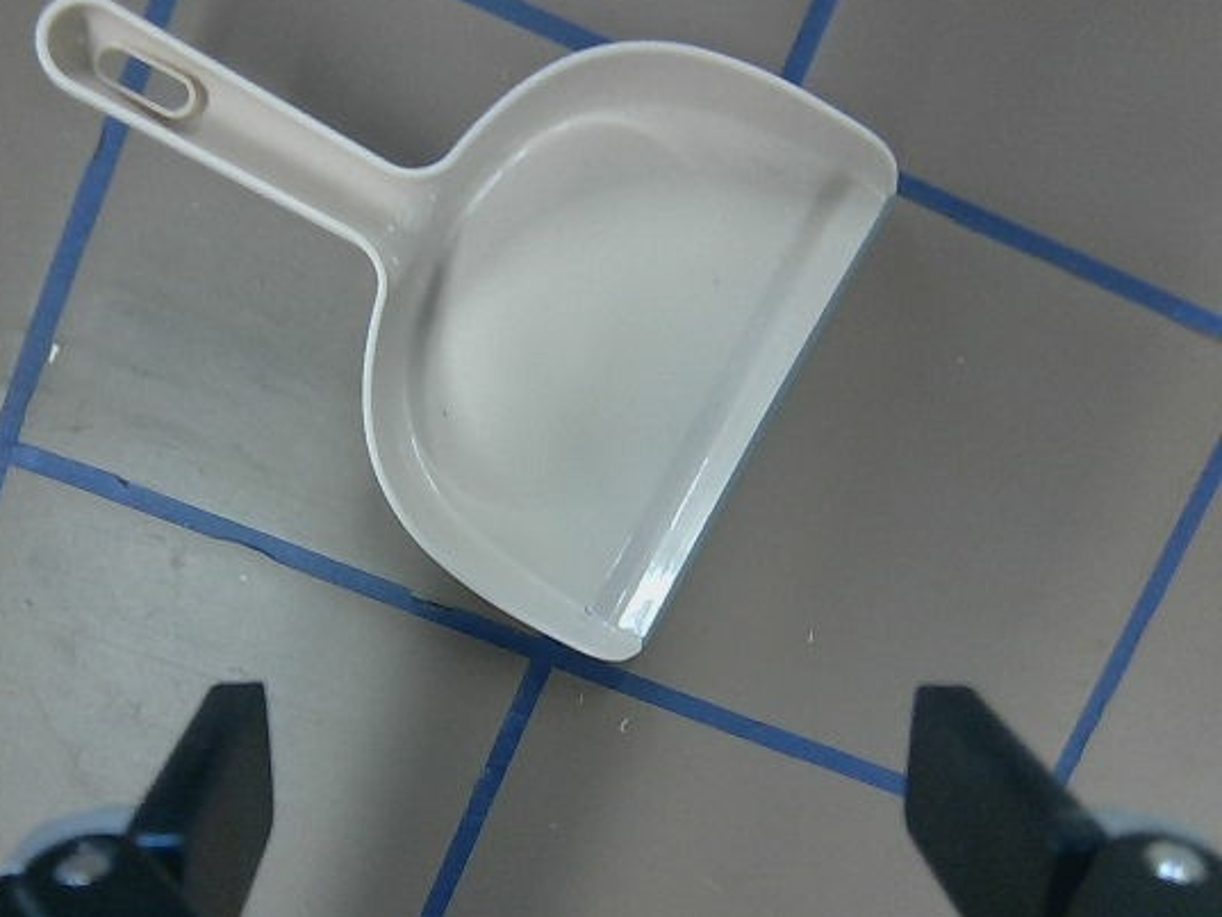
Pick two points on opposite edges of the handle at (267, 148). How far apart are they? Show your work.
True size ≈ 16.1 cm
Endpoints: (41, 14), (415, 236)
Apparent size = √((415 − 41)² + (236 − 14)²) = 435 px
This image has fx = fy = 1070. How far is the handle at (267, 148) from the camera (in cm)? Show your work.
Distance from the camera = focal length × true size / apparent size = 1070 × 16.1 / 435 = 39.6 cm
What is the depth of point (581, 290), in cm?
42.9
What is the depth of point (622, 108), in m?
0.425
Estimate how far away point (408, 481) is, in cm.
43.6
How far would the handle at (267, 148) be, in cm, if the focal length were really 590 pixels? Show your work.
Distance from the camera = focal length × true size / apparent size = 590 × 16.1 / 435 = 21.8 cm
